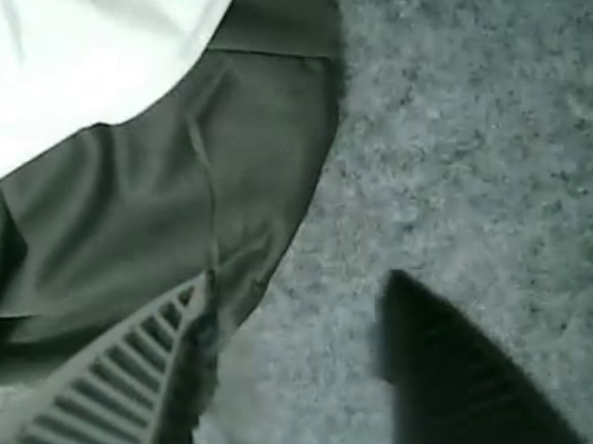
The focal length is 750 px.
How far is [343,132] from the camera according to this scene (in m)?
0.21

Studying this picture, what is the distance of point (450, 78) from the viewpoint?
0.672ft

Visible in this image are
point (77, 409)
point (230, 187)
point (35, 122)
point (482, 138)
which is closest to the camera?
point (77, 409)

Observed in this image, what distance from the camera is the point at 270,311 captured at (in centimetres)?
23.1

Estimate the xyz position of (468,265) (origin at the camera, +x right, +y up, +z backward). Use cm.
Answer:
(5.1, -1.3, -22.5)

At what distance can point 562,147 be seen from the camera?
212 millimetres

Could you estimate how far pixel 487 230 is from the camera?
22.1 centimetres

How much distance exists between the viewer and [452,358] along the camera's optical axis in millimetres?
109

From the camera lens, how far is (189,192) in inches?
7.46

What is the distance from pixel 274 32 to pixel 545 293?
4.49 inches

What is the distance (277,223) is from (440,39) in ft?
0.22

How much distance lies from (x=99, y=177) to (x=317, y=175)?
0.181ft

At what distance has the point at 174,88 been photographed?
175 millimetres

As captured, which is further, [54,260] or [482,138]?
[482,138]

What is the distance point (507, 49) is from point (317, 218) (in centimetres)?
7.1

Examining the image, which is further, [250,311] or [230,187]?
[250,311]

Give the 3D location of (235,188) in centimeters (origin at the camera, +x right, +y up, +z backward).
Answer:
(-1.5, 0.8, -19.0)

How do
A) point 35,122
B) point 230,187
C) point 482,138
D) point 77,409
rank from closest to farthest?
point 77,409, point 35,122, point 230,187, point 482,138

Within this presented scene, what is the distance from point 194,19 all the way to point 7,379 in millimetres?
109

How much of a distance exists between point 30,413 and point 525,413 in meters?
0.06

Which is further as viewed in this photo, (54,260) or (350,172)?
(350,172)

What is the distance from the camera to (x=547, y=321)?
0.758 ft

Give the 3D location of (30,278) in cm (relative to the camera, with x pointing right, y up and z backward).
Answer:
(-6.6, -1.4, -18.8)
